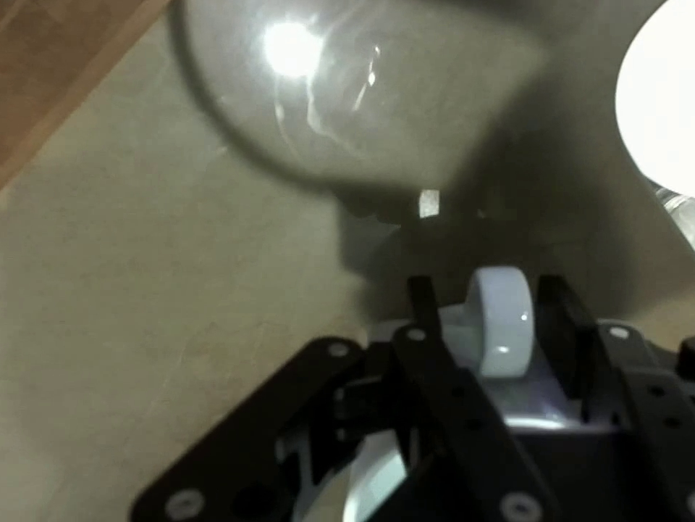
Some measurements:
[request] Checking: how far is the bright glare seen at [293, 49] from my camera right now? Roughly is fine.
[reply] 16 cm
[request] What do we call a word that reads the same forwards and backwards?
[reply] A word that reads the same both ways is called a palindrome.
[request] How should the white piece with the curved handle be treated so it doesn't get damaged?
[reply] Hold it securely and set it down gently.
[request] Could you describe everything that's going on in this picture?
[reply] A black mechanical gripper reaches in from the bottom and closes around a white, glossy curved handle. Beneath it is a beige-grey surface with dark shadows, and a shiny see-through round shape at the top reflects a bright light. A bright white rounded object sits at the right edge, and a brown wood-like area fills the upper left corner.
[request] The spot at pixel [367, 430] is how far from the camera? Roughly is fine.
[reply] 12 cm
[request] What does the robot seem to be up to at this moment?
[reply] Gripping a white object by its handle.
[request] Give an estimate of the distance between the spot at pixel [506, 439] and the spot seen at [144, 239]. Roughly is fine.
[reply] 15 cm
